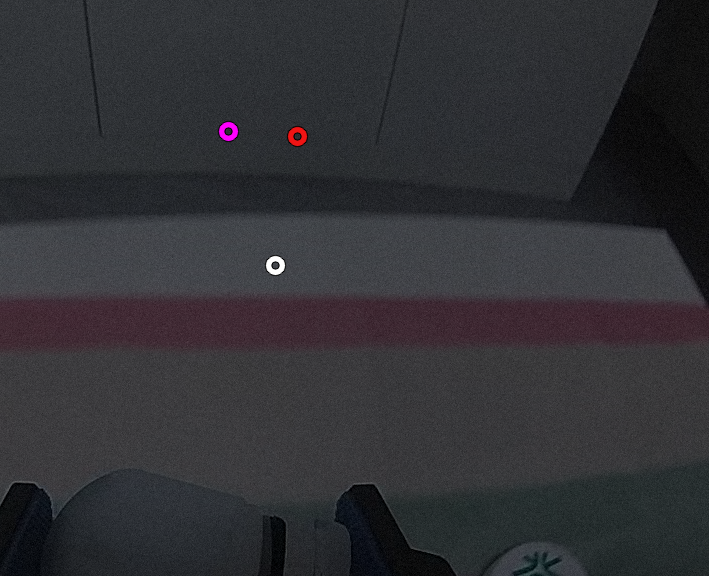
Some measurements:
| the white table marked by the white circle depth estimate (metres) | 0.337 |
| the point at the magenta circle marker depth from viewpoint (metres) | 0.992 |
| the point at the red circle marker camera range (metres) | 1.022 |
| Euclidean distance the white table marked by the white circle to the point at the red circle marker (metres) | 0.728 |
